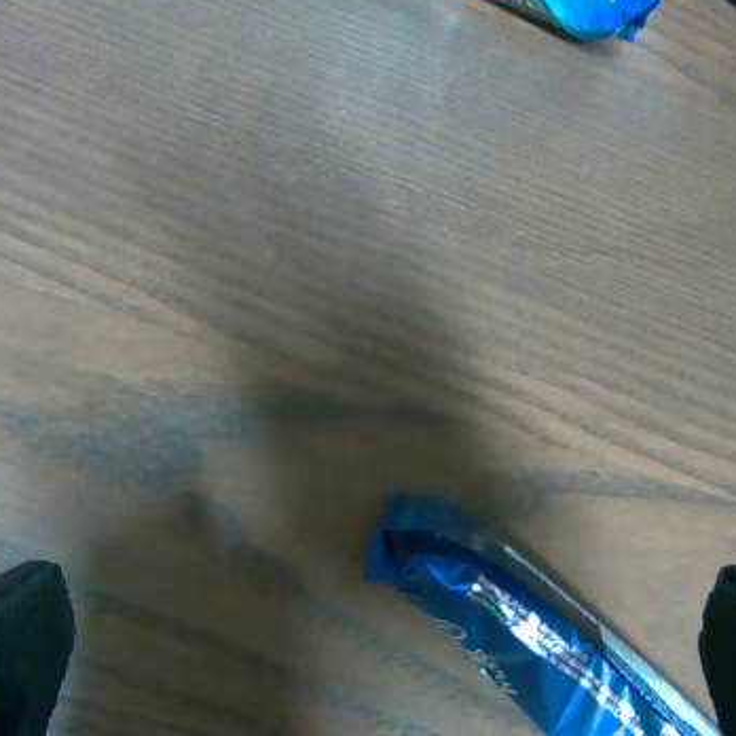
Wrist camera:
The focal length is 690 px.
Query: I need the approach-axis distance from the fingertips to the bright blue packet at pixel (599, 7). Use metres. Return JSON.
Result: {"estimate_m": 0.235}
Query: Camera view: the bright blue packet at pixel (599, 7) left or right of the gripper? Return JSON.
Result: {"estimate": "right"}
